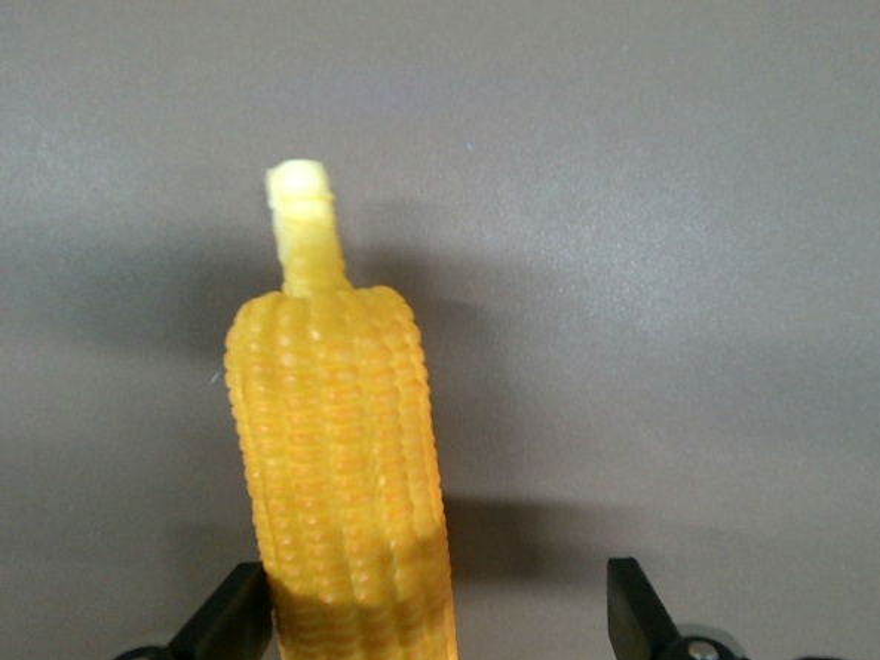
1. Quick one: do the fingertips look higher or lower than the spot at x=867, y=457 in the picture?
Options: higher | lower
lower
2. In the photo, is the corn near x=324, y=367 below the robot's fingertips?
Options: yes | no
no
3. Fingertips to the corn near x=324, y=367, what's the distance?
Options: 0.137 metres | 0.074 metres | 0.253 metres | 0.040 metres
0.074 metres
